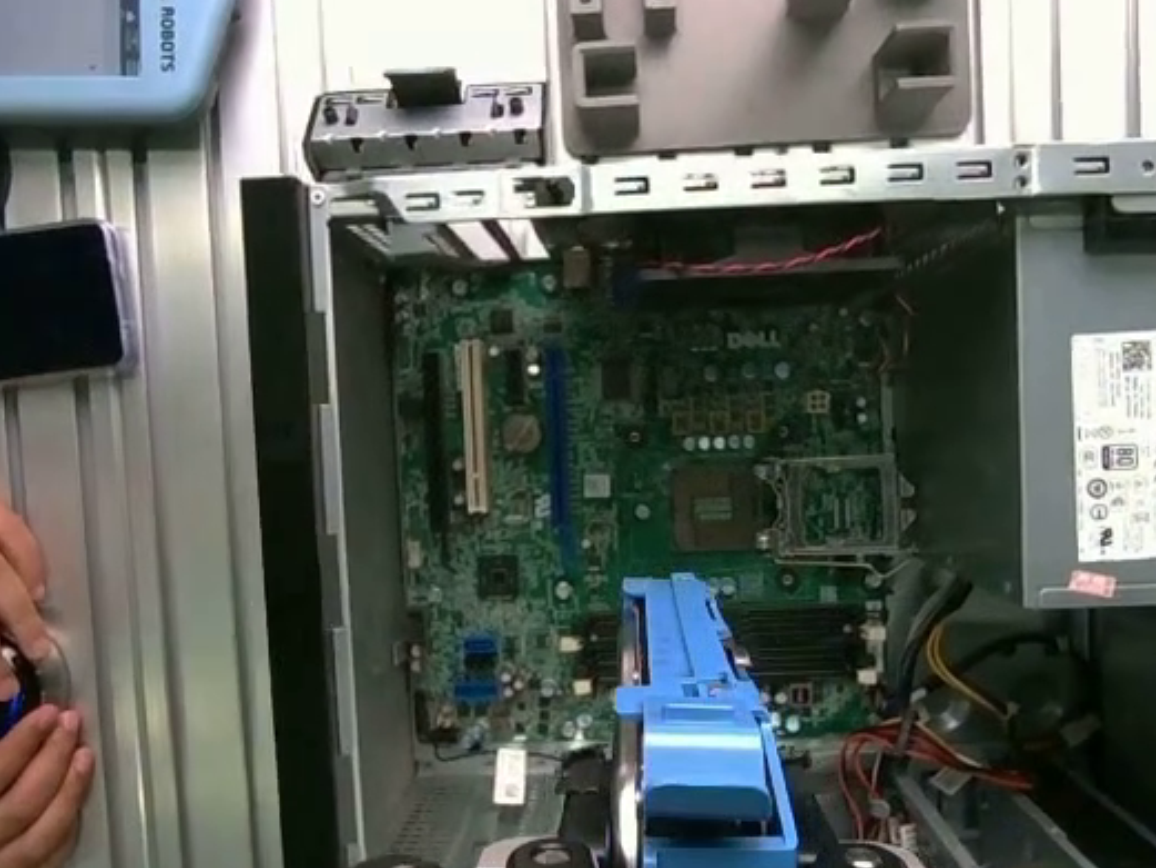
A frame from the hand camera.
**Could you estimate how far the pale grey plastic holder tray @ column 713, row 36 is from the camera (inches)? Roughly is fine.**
Maybe 17 inches.

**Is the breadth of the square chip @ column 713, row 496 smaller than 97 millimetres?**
Yes

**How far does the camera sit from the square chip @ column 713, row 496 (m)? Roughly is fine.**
Maybe 0.45 metres.

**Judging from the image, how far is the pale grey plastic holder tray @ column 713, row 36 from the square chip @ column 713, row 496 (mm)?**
Close to 233 millimetres.

